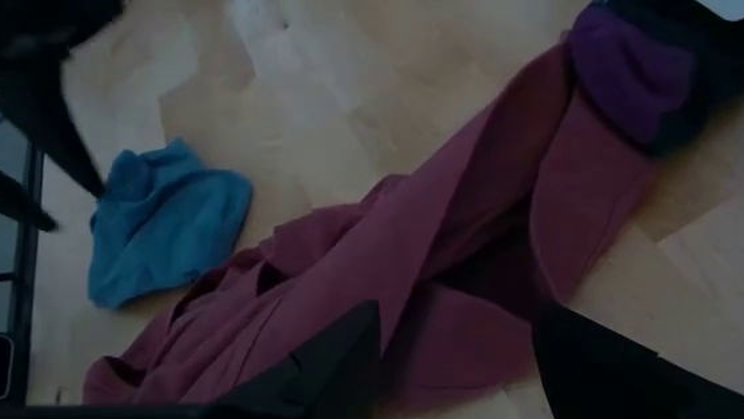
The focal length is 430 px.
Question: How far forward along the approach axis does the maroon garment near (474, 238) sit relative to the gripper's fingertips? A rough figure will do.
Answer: 6 centimetres

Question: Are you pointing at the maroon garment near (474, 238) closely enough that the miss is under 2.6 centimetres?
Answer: yep

